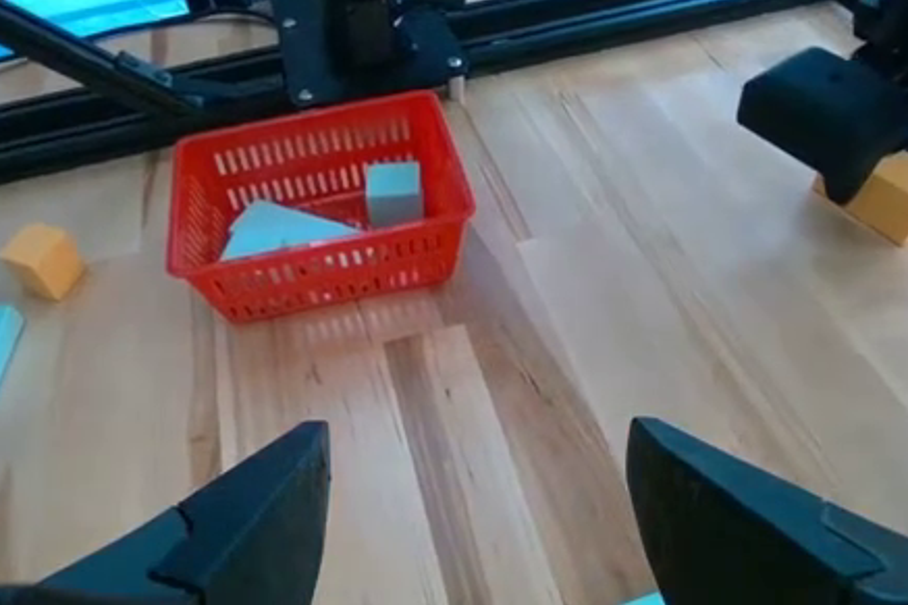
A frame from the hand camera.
**Question:** From the camera's view, to sweep the orange block located at 42,256 away from the gripper, do you sweep to the right?
**Answer:** No.

**Question:** From the camera's view, which way would the orange block located at 42,256 have to be slid to move it toward the gripper, left or right?
**Answer:** Right.

